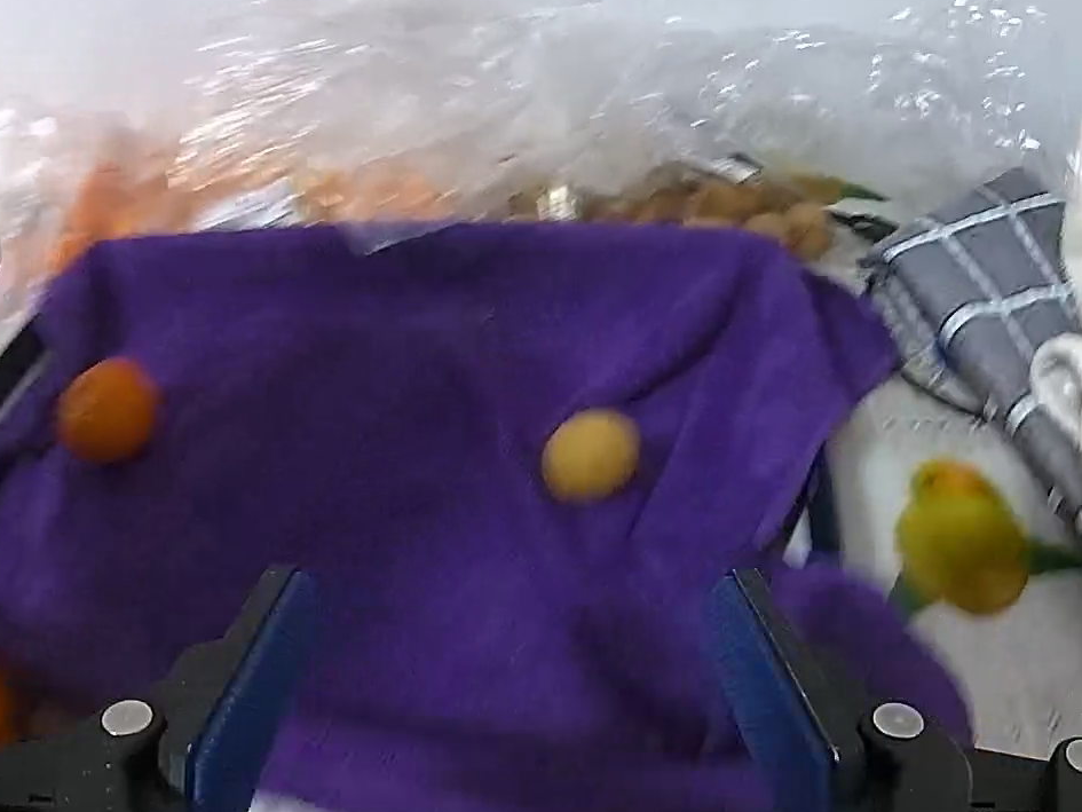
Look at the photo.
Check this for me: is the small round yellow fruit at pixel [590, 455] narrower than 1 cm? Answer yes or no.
no
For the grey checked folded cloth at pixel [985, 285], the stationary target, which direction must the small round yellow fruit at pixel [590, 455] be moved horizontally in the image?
right
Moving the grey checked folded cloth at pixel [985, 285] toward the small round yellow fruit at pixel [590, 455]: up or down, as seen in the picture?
down
